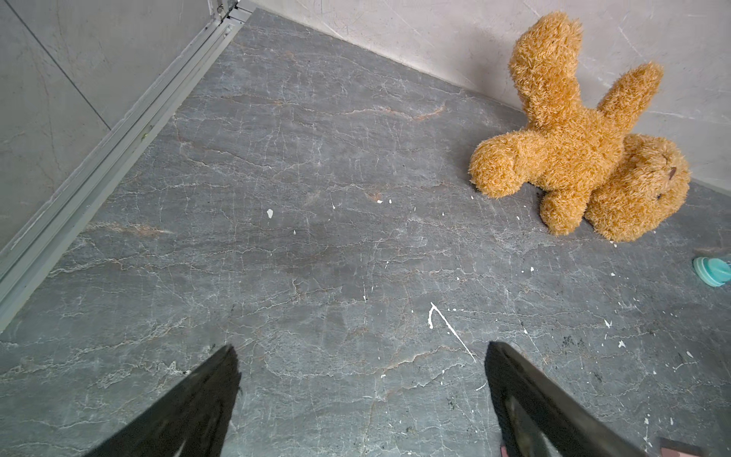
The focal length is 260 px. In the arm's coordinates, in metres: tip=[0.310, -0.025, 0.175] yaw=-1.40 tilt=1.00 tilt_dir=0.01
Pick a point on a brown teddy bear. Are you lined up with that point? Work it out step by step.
Brown teddy bear: at (564, 154)
Where the gripper would land if it went straight down: (323, 367)
Error right in the picture ≈ 0.293 m
Error up in the picture ≈ 0.228 m
Picture right, in the arm's axes = (cos(yaw), sin(yaw)) = (cos(-1.40), sin(-1.40)) = (0.170, -0.985)
Picture up, in the arm's axes = (-sin(yaw), cos(yaw)) = (0.985, 0.170)
Move = error right × picture right + error up × picture up = 0.293 × (0.170, -0.985) + 0.228 × (0.985, 0.170) = (0.274, -0.250) m
New position = tip + move = (0.310, -0.025) + (0.274, -0.250) = (0.584, -0.275) m
Length of the move = √(0.274² + (-0.250)²) = 0.371 m
Lined up (within 0.02 m)? 0.371 ≥ 0.02, so no
